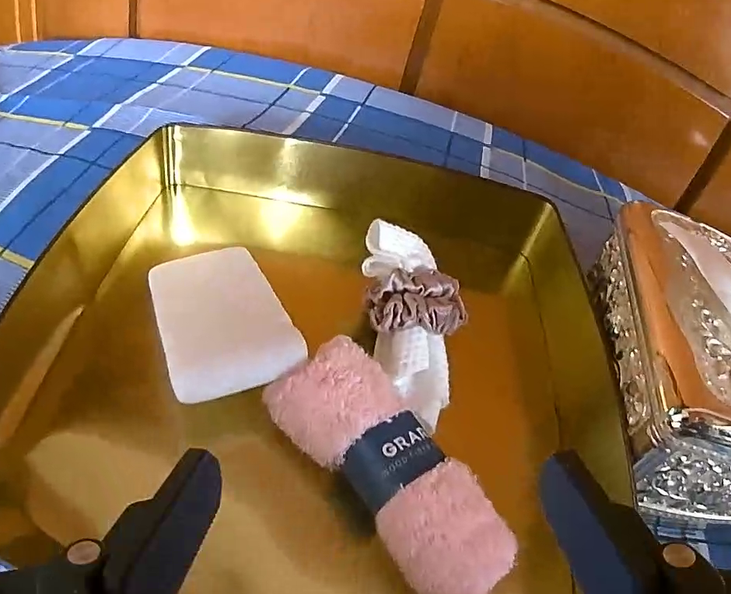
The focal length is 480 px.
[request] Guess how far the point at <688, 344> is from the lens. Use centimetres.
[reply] 17.2 cm
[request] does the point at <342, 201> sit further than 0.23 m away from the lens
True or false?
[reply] true
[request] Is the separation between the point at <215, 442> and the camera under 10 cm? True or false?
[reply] false
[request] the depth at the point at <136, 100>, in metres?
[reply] 0.404 m
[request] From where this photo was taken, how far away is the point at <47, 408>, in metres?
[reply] 0.192 m
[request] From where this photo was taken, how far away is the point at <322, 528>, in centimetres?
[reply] 18.5 cm
